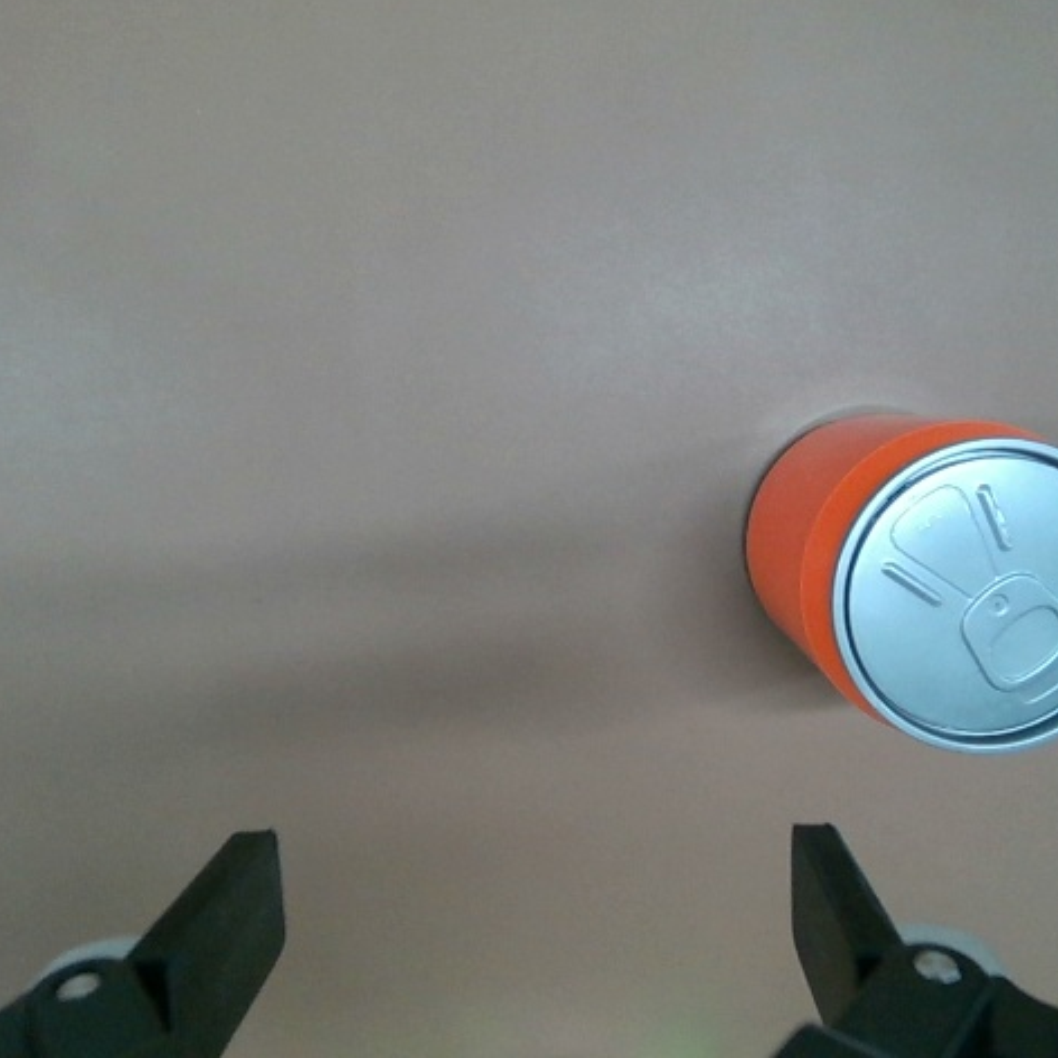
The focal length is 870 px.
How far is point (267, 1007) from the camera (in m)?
0.701
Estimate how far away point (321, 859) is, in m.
0.681
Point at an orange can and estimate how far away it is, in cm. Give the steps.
Pixel: (956, 565)
Edge pixels: (876, 716), (1019, 429)
Apparent size = √((1019 − 876)² + (716 − 429)²) = 321 px
Real size ≈ 16.1 cm
Distance = focal length × real size ÷ apparent size = 870 × 16.1 ÷ 321 = 43.6 cm
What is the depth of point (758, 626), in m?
0.649
